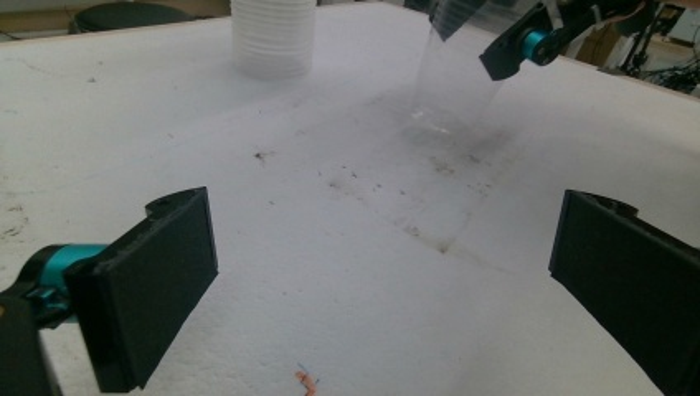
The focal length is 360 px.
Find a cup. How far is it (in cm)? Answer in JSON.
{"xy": [273, 23], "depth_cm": 27.8}
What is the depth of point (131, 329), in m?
0.061
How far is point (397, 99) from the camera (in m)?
0.314
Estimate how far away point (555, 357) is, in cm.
14.2
